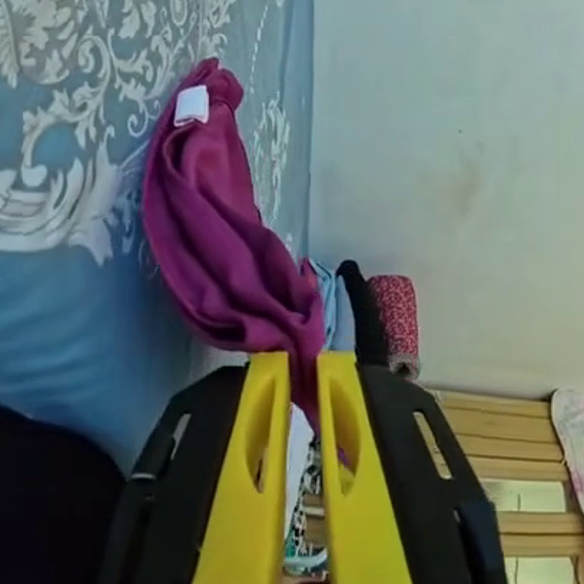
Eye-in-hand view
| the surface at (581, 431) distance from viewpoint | 211 centimetres |
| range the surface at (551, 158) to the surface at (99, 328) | 155 centimetres |
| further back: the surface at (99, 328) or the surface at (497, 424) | the surface at (497, 424) |
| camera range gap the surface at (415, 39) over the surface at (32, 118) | 89 centimetres |
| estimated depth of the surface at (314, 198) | 157 centimetres |
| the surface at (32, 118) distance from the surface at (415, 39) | 123 centimetres |
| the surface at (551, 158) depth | 126 centimetres |
